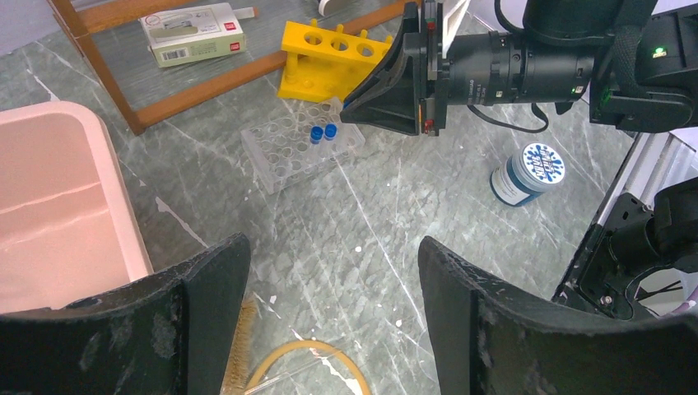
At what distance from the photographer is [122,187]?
0.839 feet

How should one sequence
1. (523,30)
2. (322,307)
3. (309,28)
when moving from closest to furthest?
(523,30) < (322,307) < (309,28)

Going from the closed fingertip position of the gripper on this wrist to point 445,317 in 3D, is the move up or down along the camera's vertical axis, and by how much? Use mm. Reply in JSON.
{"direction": "down", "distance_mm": 18}

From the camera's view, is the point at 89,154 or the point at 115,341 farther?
the point at 89,154

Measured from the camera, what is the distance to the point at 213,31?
442mm

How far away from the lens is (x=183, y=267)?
10.4 centimetres

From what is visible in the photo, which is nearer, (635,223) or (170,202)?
(170,202)

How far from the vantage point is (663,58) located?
23.9 centimetres

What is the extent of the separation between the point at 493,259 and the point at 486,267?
0.015m

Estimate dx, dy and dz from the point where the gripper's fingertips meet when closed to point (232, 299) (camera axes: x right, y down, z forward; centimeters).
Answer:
(-3.5, 1.8, -2.3)

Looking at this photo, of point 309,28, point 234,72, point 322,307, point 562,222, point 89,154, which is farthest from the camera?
point 562,222

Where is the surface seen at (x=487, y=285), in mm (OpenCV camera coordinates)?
(36, 22, 91)

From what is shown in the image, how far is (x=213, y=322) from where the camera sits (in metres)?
0.108

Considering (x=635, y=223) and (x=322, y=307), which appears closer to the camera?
(x=322, y=307)

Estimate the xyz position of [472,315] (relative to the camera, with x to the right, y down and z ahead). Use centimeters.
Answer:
(3.0, 2.8, 8.5)

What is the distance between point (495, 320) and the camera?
72 millimetres

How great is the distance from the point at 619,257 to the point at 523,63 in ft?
1.145

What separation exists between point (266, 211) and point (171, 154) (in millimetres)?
134

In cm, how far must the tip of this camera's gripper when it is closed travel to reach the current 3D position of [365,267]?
27.5

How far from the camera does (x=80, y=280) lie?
350 mm

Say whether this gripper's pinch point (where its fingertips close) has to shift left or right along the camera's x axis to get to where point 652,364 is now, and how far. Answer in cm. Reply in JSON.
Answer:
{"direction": "right", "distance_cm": 4.0}

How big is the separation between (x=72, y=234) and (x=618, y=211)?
69.5 cm

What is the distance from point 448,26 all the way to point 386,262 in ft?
0.863

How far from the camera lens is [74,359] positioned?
5.4 centimetres

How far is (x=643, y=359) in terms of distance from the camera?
40 mm

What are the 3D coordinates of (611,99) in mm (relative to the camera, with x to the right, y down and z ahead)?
(187, -71, 249)

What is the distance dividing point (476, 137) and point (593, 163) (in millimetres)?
201
